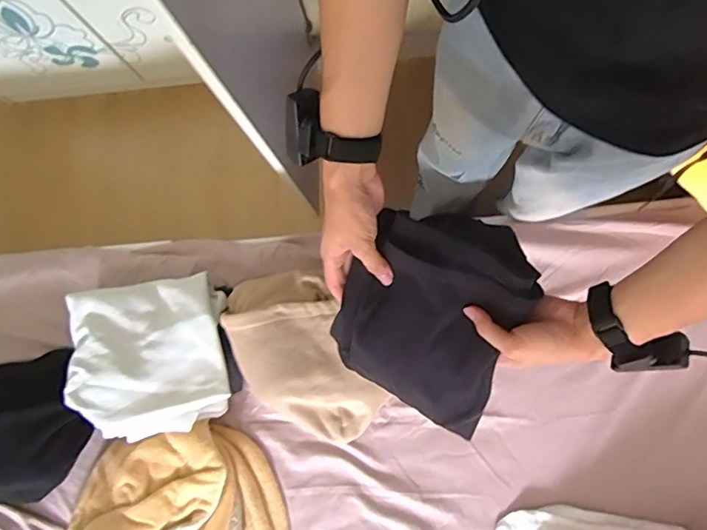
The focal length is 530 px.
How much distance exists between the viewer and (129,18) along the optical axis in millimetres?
1223

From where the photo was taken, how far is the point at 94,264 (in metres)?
1.00

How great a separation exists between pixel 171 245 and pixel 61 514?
0.49m

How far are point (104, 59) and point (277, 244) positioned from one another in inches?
31.06

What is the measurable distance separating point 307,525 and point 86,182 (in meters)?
1.13

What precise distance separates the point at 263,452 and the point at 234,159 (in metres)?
0.89

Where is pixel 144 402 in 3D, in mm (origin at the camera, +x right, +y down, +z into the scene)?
(-320, 211, 843)

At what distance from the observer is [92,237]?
1.52m

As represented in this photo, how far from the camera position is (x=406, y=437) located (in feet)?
2.97

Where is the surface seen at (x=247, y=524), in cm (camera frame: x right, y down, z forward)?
(-17.1, 42.1, 88.0)

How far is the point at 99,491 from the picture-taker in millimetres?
903

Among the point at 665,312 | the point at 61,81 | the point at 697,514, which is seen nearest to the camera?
the point at 665,312

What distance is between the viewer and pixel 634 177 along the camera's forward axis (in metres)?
0.61

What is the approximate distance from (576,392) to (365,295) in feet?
1.57

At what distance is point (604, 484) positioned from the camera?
847 mm

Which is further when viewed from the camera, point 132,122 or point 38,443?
point 132,122

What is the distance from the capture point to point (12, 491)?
877 millimetres

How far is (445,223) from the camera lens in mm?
543

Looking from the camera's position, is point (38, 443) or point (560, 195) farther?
point (38, 443)

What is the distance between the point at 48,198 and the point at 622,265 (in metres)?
1.44

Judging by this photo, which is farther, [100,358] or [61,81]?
[61,81]

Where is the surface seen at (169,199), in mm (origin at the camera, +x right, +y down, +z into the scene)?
(-513, -184, 1535)

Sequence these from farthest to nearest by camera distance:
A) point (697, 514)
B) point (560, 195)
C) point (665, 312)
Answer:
point (697, 514), point (560, 195), point (665, 312)
